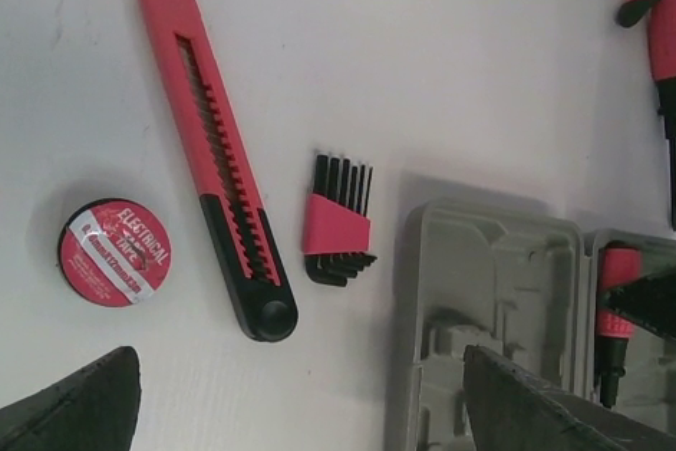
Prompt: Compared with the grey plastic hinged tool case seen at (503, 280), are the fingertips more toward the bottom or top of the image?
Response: The fingertips are nearer the bottom of the image than the grey plastic hinged tool case seen at (503, 280).

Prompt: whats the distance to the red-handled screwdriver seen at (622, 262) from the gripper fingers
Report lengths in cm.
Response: 26.1 centimetres, roughly.

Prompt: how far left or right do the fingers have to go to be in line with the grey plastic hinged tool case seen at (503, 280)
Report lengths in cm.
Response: It's 11.3 centimetres to the right.

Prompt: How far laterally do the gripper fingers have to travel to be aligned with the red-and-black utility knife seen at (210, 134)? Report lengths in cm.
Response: 3.8 centimetres to the left, more or less.

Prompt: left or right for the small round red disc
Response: Easy: left.

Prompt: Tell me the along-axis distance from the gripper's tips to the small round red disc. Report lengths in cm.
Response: That'd be 7.2 centimetres.

